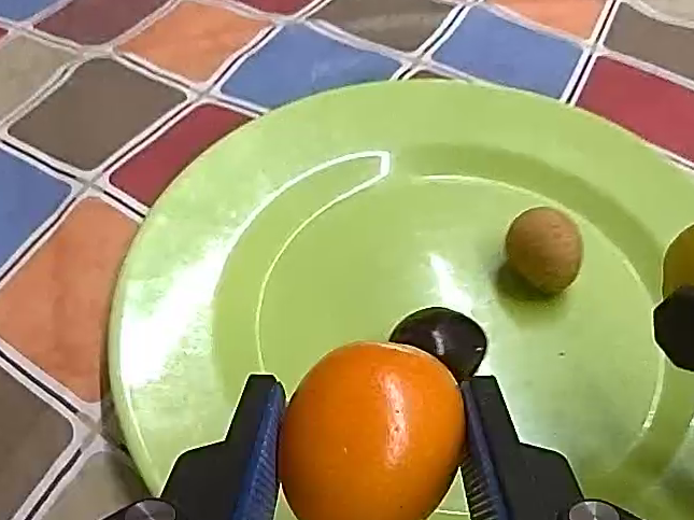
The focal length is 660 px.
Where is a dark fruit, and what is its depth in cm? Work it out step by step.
Pixel: (452, 337)
Endpoints: (408, 316), (482, 360)
Size in the image = √((482 − 408)² + (360 − 316)²) = 86 px
Real size ≈ 2.4 cm
Distance = focal length × real size / size in the image = 660 × 2.4 / 86 = 18.4 cm
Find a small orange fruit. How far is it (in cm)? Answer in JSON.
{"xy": [368, 453], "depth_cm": 9.6}
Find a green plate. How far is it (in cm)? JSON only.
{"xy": [351, 210], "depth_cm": 23.9}
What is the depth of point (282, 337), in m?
0.20
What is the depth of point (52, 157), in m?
0.27
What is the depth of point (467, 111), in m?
0.27
